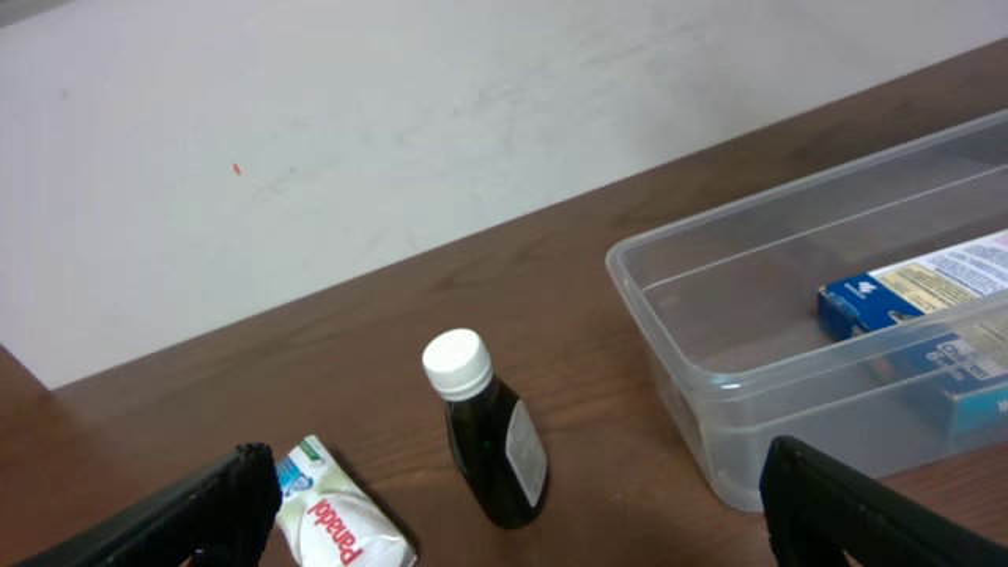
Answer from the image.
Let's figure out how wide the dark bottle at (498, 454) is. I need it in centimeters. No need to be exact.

4cm

